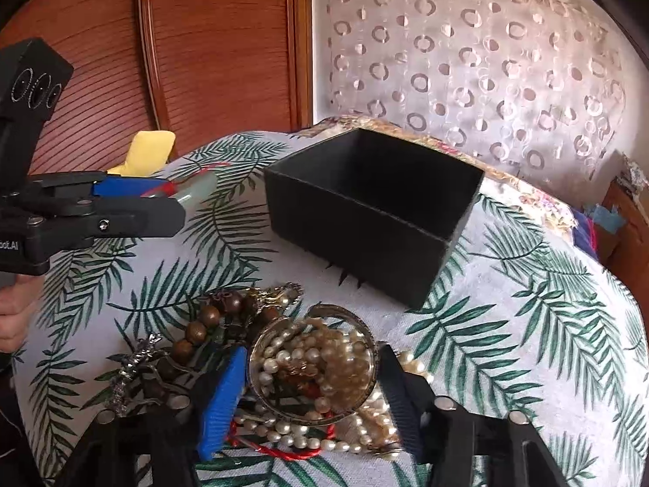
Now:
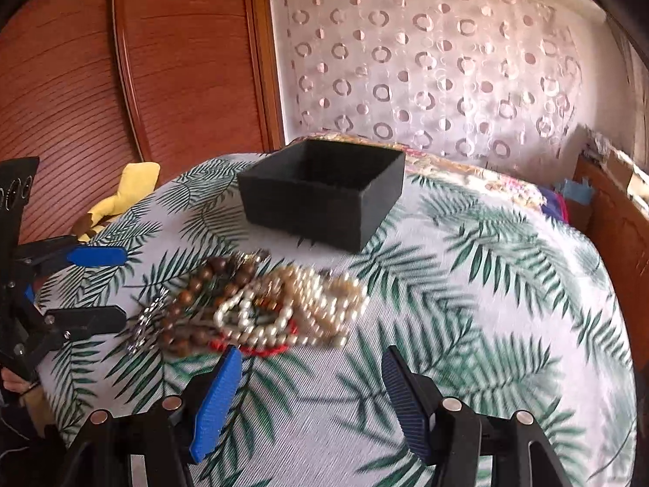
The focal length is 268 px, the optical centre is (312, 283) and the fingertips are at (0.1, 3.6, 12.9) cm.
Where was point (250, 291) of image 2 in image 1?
[273, 360]
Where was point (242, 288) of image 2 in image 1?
[263, 353]
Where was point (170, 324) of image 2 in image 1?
[162, 391]
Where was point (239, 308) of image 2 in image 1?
[257, 384]
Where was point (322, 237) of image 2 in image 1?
[375, 280]
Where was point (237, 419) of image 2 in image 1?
out of view
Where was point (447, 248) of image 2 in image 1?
[518, 310]
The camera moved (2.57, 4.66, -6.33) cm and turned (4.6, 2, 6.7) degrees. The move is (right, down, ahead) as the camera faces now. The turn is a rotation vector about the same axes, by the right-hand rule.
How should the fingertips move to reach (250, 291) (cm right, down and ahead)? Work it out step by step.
Match in image 1: (273, 360)
Lens distortion: small
With the camera's turn undone = (273, 360) rotated by (-4.6, -2, -6.7) degrees = (273, 389)
Disparity in y = 389 - 291 = 98 px
Pixels from centre = 389 - 283 = 106 px
Depth = (focal length * move down - pixels from centre * move ahead) / disparity = (268 * 4.66 - 106 * (-6.33)) / 98 = (1248.88 - (-670.98)) / 98 = 1919.86 / 98 = 19.6 cm
Right of the camera = (x - centre x) * depth / focal length = (250 - 312) * 19.6 / 268 = -4.5 cm
Down from the camera = (y - centre y) * depth / focal length = (291 - 283) * 19.6 / 268 = 0.6 cm
Offset = (right, down, depth) - fingertips = (-4.5, 0.6, 19.6) - (0.1, 3.6, 12.9) = (-4.6, -3.0, 6.7) cm
Would closing now pinch that exact spot? no
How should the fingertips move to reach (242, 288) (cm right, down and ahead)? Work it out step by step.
Match in image 1: (263, 353)
Lens distortion: small
With the camera's turn undone = (263, 353) rotated by (-4.6, -2, -6.7) degrees = (262, 383)
Disparity in y = 383 - 288 = 95 px
Pixels from centre = 383 - 283 = 100 px
Depth = (focal length * move down - pixels from centre * move ahead) / disparity = (268 * 4.66 - 100 * (-6.33)) / 95 = (1248.88 - (-633)) / 95 = 1881.88 / 95 = 19.8 cm
Right of the camera = (x - centre x) * depth / focal length = (242 - 312) * 19.8 / 268 = -5.2 cm
Down from the camera = (y - centre y) * depth / focal length = (288 - 283) * 19.8 / 268 = 0.4 cm
Offset = (right, down, depth) - fingertips = (-5.2, 0.4, 19.8) - (0.1, 3.6, 12.9) = (-5.3, -3.2, 6.9) cm
Would closing now pinch that exact spot? no
